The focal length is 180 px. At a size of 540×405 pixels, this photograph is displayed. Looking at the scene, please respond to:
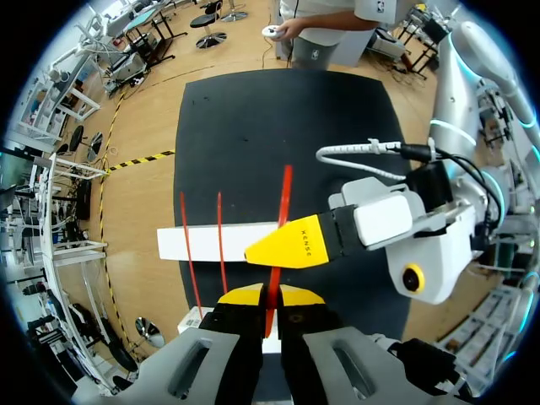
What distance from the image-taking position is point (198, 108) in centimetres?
42.3

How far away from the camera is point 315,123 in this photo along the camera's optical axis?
0.42 metres

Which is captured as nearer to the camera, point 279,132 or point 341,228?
point 341,228

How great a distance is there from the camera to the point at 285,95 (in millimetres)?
427

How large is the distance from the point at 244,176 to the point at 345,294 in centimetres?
39.9

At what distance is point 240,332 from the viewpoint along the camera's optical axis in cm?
5.6

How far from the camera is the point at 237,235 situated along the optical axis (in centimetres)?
30.2

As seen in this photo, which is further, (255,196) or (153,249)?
(153,249)

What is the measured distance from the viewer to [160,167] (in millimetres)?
1192

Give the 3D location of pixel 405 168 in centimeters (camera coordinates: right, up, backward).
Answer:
(39.4, 12.0, -42.2)

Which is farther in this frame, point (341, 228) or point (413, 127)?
point (413, 127)

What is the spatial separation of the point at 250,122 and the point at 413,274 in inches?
17.92

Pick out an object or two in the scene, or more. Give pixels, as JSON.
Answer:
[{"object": "red tape", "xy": [284, 193]}]

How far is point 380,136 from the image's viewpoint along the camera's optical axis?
42.5cm

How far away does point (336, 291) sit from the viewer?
406 millimetres

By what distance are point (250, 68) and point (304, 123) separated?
4.390ft

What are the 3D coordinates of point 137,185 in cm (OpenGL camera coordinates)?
(-116.4, 19.7, -118.3)
